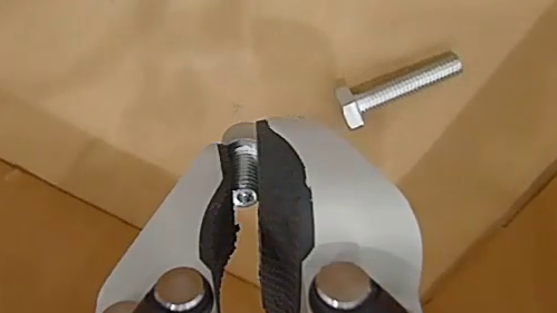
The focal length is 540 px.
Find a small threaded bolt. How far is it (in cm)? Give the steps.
Location: (439, 68)
Endpoints: (342, 109), (462, 69)
Size in pixels = √((462 - 342)² + (109 - 69)²) = 126 px
Physical size ≈ 4.0 cm
Distance = focal length · physical size / size in pixels = 540 · 4.0 / 126 = 17.1 cm
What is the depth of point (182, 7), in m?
0.16
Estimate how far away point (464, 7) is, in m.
0.16
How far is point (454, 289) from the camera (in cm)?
20.0
